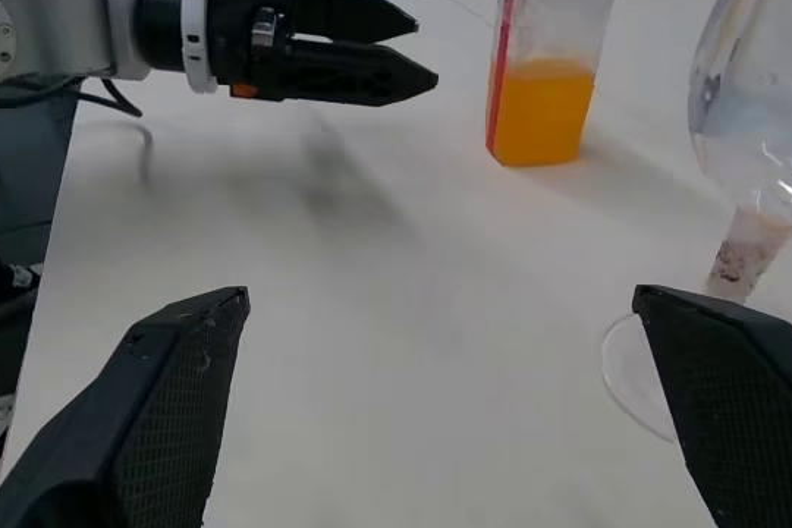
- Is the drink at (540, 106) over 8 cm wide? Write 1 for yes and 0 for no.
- 0
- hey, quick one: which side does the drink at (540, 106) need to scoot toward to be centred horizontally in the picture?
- left
